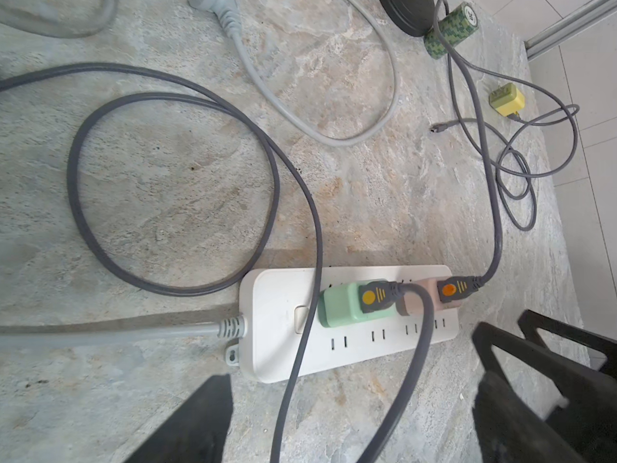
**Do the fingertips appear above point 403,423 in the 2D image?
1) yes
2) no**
1

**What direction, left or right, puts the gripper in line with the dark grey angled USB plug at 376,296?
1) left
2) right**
2

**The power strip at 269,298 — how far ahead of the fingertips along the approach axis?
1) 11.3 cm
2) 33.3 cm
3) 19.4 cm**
1

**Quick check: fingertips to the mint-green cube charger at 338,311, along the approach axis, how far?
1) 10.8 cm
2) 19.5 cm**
1

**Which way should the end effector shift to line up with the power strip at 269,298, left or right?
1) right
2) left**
2

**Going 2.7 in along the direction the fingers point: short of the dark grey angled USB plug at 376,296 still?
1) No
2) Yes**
2

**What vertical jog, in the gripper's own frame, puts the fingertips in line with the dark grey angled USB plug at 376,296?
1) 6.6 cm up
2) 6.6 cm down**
2

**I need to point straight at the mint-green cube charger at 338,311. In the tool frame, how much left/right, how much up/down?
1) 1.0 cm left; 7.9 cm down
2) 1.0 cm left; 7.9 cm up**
1

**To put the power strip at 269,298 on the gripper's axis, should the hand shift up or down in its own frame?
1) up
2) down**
2

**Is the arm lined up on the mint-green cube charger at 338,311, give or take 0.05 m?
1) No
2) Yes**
1

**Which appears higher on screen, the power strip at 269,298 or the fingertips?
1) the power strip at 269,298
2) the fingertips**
1

